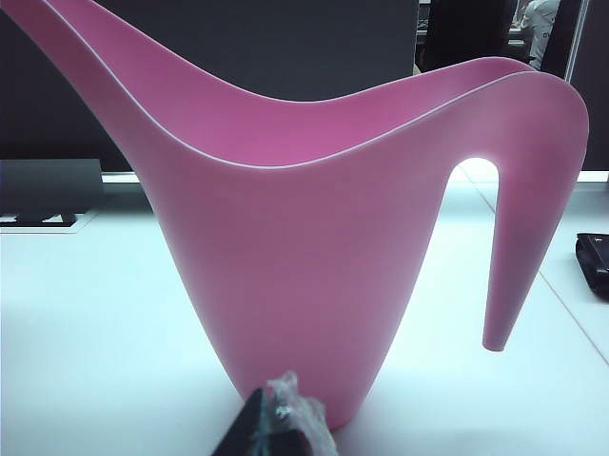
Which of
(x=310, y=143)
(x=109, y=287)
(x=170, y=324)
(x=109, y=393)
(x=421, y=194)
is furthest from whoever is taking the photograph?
(x=109, y=287)

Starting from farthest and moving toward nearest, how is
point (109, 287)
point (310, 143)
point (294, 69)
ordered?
1. point (294, 69)
2. point (109, 287)
3. point (310, 143)

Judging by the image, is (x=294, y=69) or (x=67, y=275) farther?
(x=294, y=69)

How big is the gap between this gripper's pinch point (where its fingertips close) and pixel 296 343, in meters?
0.13

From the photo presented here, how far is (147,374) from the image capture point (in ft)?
1.04

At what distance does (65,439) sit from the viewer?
0.27 metres

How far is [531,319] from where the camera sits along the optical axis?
0.36 metres

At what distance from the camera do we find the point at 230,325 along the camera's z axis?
0.22 m

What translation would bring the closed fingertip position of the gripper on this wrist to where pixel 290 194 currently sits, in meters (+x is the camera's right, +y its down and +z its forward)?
(0.001, -0.050, 0.071)

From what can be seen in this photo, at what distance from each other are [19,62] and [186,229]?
1.742ft

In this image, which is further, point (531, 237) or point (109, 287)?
point (109, 287)

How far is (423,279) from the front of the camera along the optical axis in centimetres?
41.6

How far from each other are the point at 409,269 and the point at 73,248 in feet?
1.36

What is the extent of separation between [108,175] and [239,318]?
51.2 cm

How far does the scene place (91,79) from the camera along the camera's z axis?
187mm

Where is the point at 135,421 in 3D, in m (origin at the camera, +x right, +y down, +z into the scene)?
(-0.112, 0.126, 0.280)

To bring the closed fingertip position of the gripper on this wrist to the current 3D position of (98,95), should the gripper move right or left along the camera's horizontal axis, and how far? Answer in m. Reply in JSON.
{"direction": "left", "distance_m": 0.083}

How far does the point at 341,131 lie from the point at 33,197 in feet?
1.75

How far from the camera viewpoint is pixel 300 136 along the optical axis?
0.868ft

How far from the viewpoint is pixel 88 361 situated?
32.9cm

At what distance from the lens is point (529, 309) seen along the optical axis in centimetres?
37.3

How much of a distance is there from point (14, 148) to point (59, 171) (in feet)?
0.28

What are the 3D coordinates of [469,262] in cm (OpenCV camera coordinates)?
(16.2, 3.7, 44.1)

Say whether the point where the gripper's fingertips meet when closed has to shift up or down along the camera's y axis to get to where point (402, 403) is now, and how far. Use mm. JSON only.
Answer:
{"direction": "down", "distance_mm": 80}

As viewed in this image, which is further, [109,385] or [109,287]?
[109,287]

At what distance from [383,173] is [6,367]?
32.6cm

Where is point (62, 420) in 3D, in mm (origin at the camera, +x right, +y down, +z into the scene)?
(-161, 126, 281)
